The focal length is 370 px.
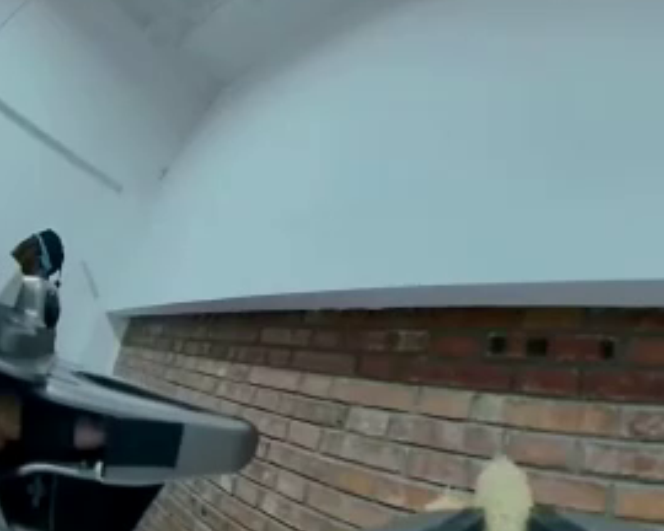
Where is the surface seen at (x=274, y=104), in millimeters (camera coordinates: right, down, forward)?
(-274, -679, 1678)

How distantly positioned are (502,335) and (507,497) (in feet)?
1.81

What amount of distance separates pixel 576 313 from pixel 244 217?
1.01 m

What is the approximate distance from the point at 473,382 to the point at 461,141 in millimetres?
473

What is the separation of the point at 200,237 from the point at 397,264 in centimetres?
100.1

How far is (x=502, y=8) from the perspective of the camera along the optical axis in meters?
0.92

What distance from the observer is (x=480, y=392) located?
570mm

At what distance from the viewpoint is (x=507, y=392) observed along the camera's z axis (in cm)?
53.3

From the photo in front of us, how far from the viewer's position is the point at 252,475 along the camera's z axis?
0.90 meters

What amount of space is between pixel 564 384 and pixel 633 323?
15.1cm

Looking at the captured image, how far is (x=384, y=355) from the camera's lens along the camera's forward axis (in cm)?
76.3

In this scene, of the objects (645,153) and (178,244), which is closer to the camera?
(645,153)

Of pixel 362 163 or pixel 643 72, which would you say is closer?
pixel 643 72

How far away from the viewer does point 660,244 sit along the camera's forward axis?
0.34m

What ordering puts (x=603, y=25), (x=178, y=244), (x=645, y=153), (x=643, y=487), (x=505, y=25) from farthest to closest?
(x=178, y=244) > (x=505, y=25) > (x=603, y=25) > (x=645, y=153) > (x=643, y=487)

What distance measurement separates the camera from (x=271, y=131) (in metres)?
1.50

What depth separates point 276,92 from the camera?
1774 millimetres

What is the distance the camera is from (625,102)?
48.5cm

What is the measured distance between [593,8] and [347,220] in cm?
78.1

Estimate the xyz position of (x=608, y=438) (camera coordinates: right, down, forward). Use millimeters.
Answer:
(369, 247, 382)

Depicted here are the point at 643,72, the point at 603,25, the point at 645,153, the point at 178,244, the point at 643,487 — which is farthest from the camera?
the point at 178,244

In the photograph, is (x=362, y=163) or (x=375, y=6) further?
(x=375, y=6)

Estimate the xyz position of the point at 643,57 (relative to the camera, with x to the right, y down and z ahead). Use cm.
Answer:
(53.1, -43.8, 50.5)
